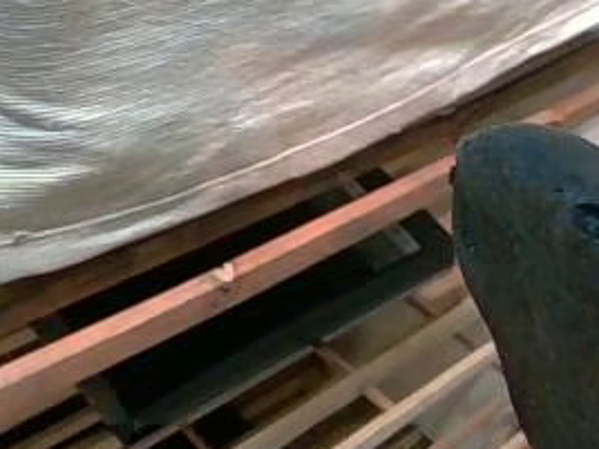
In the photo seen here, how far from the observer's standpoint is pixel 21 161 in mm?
250

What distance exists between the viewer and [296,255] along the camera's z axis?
0.343m

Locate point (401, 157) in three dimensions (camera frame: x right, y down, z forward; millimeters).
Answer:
(43, -31, 406)

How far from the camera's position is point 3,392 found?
264 mm

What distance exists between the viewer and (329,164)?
1.120 ft

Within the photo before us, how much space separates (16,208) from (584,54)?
35.9cm

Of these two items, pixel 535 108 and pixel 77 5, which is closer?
pixel 77 5

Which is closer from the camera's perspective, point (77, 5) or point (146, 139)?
point (77, 5)

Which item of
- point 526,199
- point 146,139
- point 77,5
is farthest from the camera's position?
point 146,139

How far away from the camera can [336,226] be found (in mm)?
355

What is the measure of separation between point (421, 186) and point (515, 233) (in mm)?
297

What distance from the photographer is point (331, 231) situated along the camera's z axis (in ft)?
1.159

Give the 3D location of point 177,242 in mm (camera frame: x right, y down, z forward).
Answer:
(-44, 6, 319)

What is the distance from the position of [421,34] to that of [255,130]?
0.089 metres

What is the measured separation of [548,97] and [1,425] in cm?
32.6

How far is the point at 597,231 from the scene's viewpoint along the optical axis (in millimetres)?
79

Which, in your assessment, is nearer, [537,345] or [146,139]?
[537,345]

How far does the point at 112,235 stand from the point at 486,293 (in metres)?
0.198

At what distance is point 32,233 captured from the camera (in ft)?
0.865

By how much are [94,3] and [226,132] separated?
72 millimetres

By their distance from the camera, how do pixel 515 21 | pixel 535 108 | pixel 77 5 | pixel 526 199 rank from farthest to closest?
1. pixel 535 108
2. pixel 515 21
3. pixel 77 5
4. pixel 526 199

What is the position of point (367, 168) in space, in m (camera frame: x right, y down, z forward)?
(0.027, -0.024, 0.384)

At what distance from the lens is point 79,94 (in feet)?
0.807
